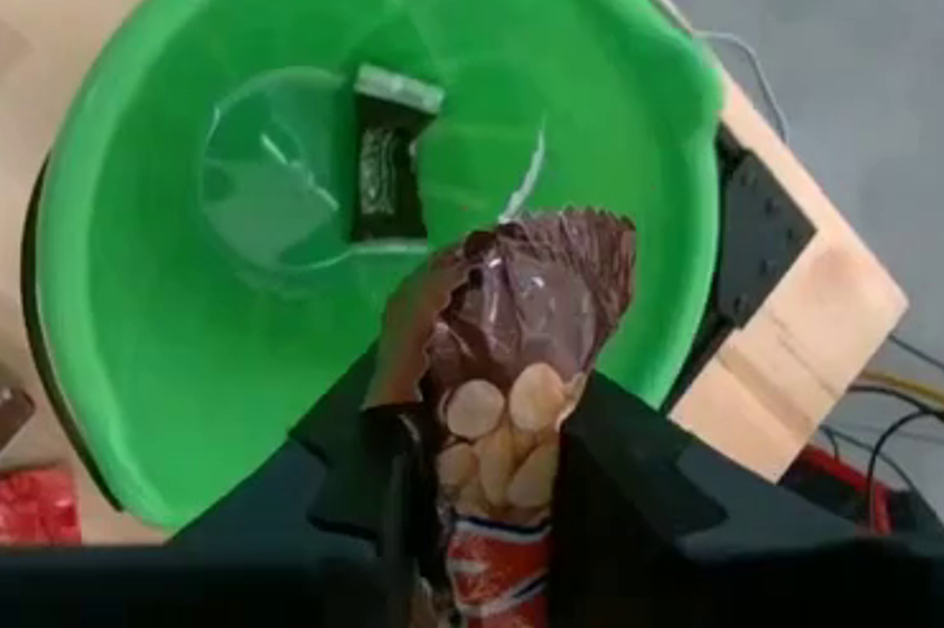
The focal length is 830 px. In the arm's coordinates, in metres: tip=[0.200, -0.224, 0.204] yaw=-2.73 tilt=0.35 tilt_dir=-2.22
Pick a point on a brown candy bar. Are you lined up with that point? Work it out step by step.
Brown candy bar: pixel (502, 369)
Where the gripper would land: (262, 185)
Gap right in the picture ≈ -0.009 m, after correcting for the viewing angle (in raw pixels, the point is right of the landing spot)
Gap up in the picture ≈ 0.010 m, after correcting for the viewing angle (in raw pixels, the point is below the landing spot)
Picture right, in the arm's axes = (cos(yaw), sin(yaw)) = (cos(-2.73), sin(-2.73)) = (-0.916, -0.400)
Picture up, in the arm's axes = (-sin(yaw), cos(yaw)) = (0.400, -0.916)
Move = gap right · picture right + gap up · picture up = -0.009 · (-0.916, -0.400) + 0.010 · (0.400, -0.916) = (0.012, -0.006) m
Target = tip + move = (0.200, -0.224) + (0.012, -0.006) = (0.212, -0.230) m
Distance to move = √(0.012² + (-0.006)²) = 0.013 m
Lined up (within 0.02 m)? 0.013 < 0.02, so yes
